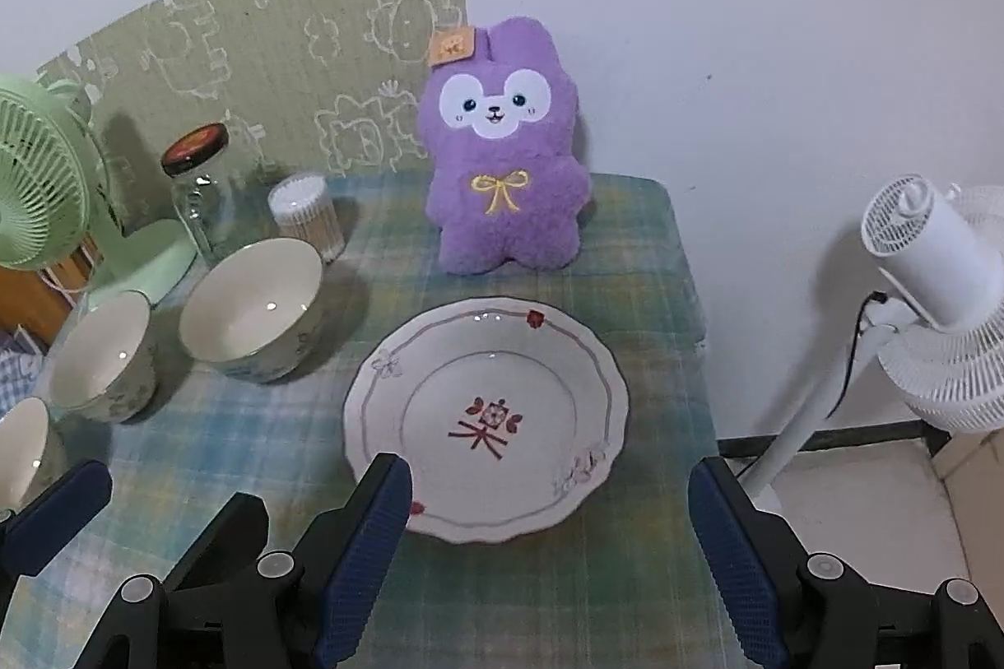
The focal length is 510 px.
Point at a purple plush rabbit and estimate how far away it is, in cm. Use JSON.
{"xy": [504, 158], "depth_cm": 37.3}
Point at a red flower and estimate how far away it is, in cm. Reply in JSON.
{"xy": [487, 417], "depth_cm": 32.6}
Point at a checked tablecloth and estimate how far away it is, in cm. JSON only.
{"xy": [553, 619], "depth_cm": 24.6}
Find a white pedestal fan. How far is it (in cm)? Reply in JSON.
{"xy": [964, 298], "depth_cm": 37.2}
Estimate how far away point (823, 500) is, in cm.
97.9
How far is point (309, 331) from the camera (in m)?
0.32
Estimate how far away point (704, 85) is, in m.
0.44
